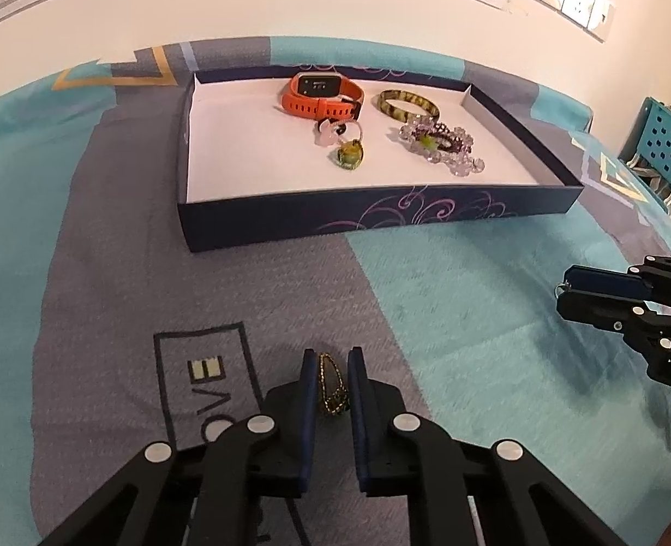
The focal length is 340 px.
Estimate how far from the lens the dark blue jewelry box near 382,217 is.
17.8 cm.
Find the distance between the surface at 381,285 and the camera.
16.2 cm.
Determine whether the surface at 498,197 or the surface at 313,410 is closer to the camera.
The surface at 313,410.
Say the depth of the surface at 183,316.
13.4 cm.
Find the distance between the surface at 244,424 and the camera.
7.7 cm.
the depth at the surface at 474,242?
19.4 cm.
